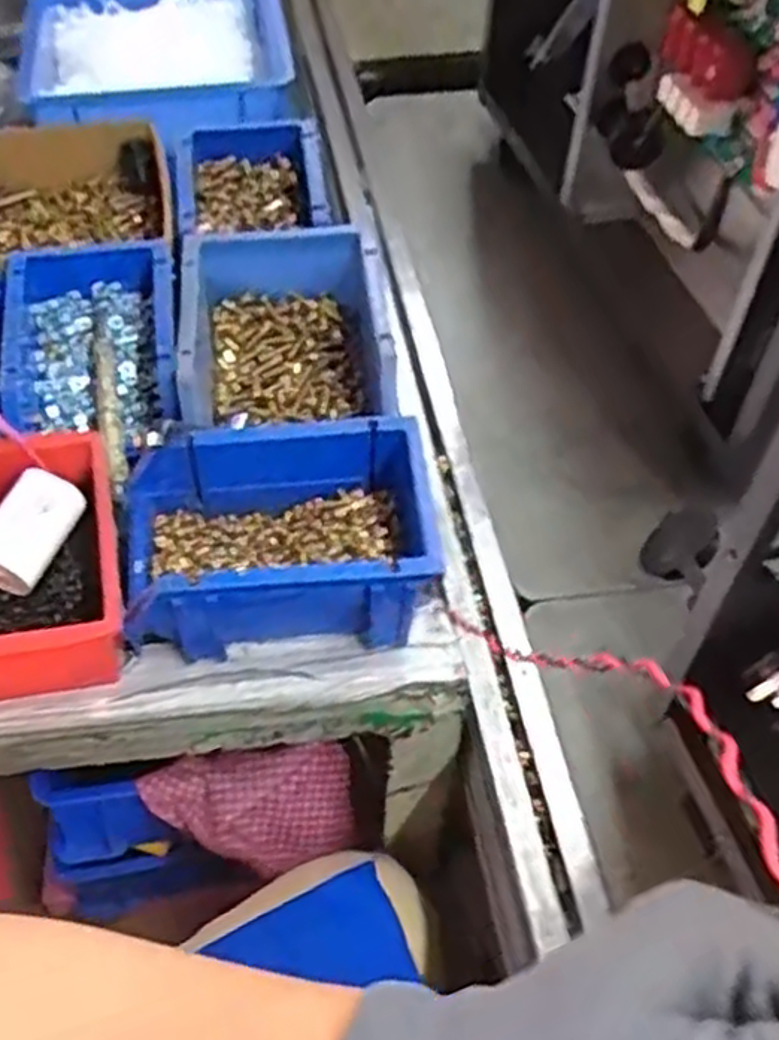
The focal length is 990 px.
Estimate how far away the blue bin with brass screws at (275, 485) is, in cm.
51.7
